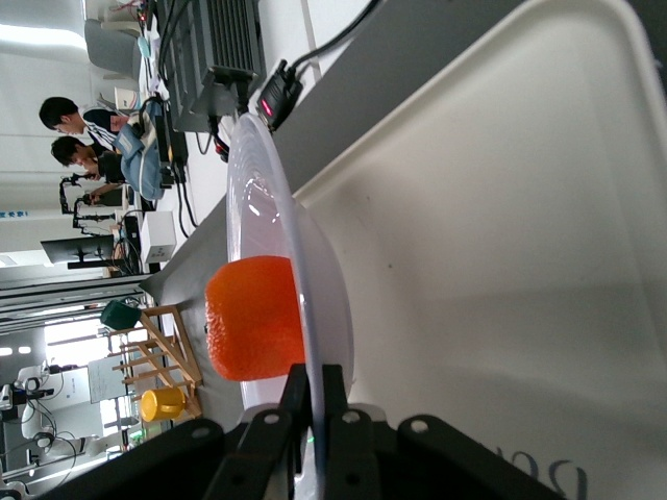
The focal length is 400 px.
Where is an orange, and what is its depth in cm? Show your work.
Location: (255, 339)
Edges: (244, 259), (259, 379)
Apparent size = sqrt((259 - 244)^2 + (379 - 259)^2) = 121 px
True size ≈ 6.0 cm
Distance from the camera = focal length * true size / apparent size = 400 * 6.0 / 121 = 19.8 cm
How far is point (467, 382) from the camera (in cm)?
21.2
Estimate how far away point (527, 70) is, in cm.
16.8
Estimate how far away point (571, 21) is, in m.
0.15
